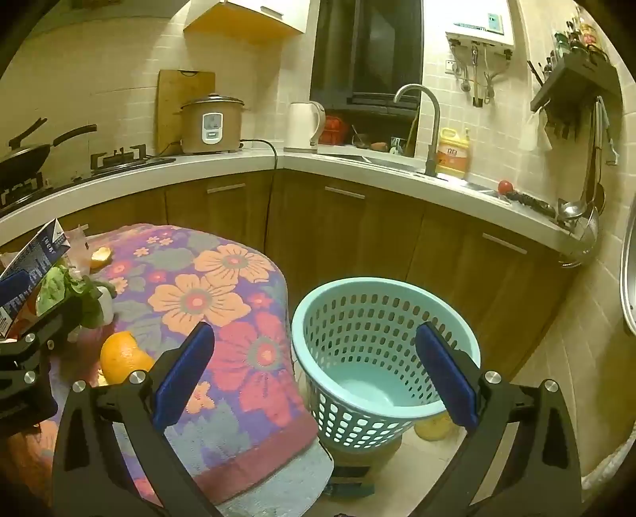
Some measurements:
> Am I right that the point at (247, 316) is closer to the camera than the point at (419, 190), or not? Yes or no?
yes
> I want the one farther from the camera, the light-blue basket at (382, 350) or the point at (123, 358).
light-blue basket
> From where the camera is, is the point at (392, 87) the more distant one compared to the table at (239, 318)? Yes or no?
yes
> Depth check: which is nearer the camera, the point at (317, 49) or the point at (313, 321)?
point at (313, 321)
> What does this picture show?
A robot gripper's view of a kitchen with wooden cabinets, a white countertop, a light-blue plastic basket and a table with an orange fruit and leafy greens on it.
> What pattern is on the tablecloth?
The tablecloth has a colorful pattern of large flowers and leaves on a purple background.
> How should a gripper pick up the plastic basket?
Pinch its rim firmly and lift.
